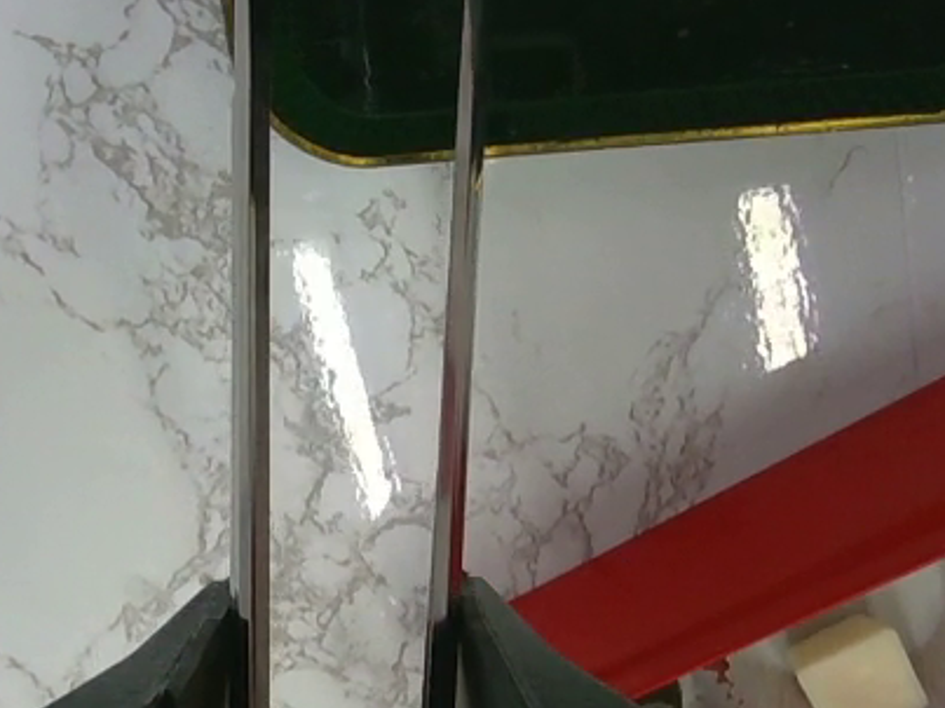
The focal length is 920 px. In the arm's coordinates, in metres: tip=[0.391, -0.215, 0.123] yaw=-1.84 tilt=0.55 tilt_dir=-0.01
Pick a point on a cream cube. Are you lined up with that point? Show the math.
Cream cube: pixel (852, 669)
Spot straight below the gripper: (412, 418)
Offset right in the picture ~ 0.119 m
Offset up in the picture ~ -0.059 m
Picture right, in the arm's axes = (cos(yaw), sin(yaw)) = (cos(-1.84), sin(-1.84)) = (-0.266, -0.964)
Picture up, in the arm's axes = (-sin(yaw), cos(yaw)) = (0.964, -0.266)
Move = offset right * picture right + offset up * picture up = 0.119 * (-0.266, -0.964) + (-0.059) * (0.964, -0.266) = (-0.089, -0.099) m
Goal = tip + move = (0.391, -0.215) + (-0.089, -0.099) = (0.302, -0.314) m
Length of the move = sqrt((-0.089)**2 + (-0.099)**2) = 0.133 m
Lined up (within 0.02 m)? 0.133 >= 0.02, so no
